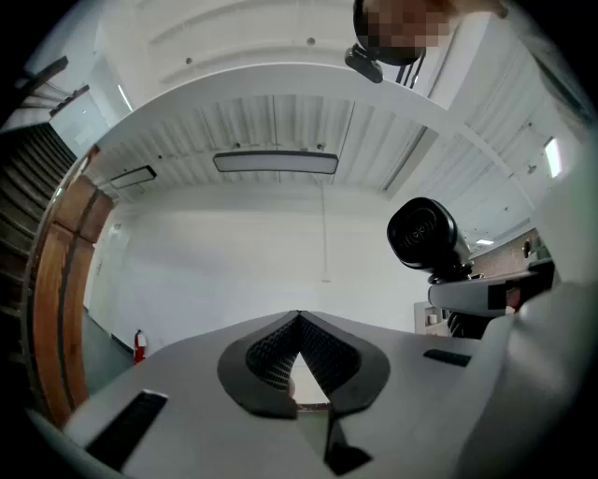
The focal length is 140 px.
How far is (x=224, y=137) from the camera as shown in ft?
3.95

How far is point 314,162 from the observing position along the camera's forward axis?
3.778 feet

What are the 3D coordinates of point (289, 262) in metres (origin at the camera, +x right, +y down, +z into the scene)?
(-0.094, 0.220, 1.385)

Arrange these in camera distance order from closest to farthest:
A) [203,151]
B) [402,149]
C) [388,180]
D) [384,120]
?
[384,120]
[402,149]
[203,151]
[388,180]

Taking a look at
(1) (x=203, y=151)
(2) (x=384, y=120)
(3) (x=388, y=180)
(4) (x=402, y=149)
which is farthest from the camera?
(3) (x=388, y=180)

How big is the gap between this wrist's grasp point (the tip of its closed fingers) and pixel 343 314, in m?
1.33

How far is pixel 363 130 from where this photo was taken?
3.634 feet

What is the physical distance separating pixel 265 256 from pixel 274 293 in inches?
14.62

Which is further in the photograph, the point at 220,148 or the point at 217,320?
the point at 220,148

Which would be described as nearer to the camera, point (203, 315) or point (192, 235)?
point (203, 315)

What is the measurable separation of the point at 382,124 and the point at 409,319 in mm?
1998

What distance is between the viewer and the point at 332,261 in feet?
4.60

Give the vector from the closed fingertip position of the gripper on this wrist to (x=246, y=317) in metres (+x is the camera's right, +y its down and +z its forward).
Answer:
(-0.492, 0.661, 1.054)

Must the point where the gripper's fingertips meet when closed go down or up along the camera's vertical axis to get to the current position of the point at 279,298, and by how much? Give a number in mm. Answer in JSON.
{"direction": "down", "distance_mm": 490}

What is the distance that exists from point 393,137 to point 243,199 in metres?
1.86

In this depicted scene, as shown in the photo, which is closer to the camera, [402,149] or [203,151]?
[402,149]

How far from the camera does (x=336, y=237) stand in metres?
1.51

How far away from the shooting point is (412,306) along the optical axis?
1.21 metres

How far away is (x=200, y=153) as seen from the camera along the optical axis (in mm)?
1352

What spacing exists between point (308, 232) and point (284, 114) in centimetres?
119.8

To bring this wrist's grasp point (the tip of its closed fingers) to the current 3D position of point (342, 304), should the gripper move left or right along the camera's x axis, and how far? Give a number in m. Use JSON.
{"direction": "right", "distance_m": 0.406}

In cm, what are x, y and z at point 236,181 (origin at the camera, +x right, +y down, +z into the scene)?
(-87.1, -83.7, 181.0)

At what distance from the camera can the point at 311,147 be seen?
4.430 feet

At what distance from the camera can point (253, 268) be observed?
1.35m

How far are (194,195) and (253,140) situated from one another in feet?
3.89

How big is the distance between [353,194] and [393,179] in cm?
60.0

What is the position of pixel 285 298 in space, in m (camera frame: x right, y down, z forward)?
(-0.122, 0.543, 1.246)
